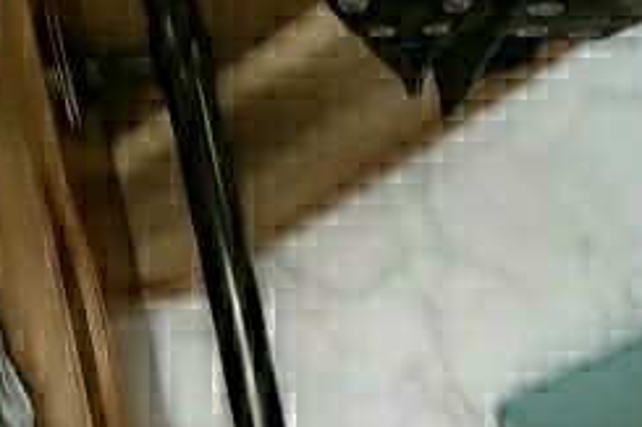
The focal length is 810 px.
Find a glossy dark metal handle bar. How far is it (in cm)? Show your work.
Position in the image: (176, 37)
Edge pixels: (203, 265), (249, 256)
Size in pixels = √((249 − 203)² + (265 − 256)²) = 47 px
Actual size ≈ 2.0 cm
Distance = focal length × actual size ÷ size in pixels = 810 × 2.0 ÷ 47 = 34.5 cm
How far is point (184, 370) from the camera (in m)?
0.419
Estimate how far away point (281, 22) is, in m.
0.406
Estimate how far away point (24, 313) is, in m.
0.389
